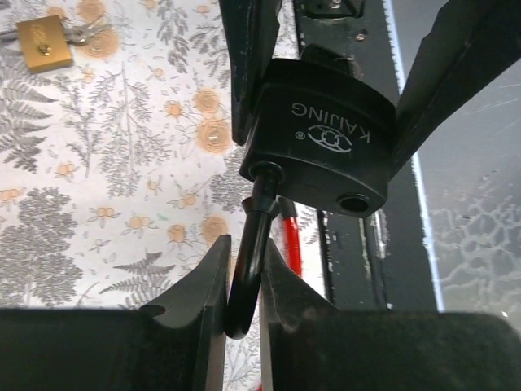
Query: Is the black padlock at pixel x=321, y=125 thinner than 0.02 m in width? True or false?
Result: False.
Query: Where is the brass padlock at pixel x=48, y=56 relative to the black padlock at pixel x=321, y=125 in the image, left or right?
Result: Left.
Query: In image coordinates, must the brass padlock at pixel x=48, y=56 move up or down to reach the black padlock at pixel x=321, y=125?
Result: Down.
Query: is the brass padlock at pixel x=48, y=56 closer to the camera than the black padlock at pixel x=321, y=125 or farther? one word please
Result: Farther.
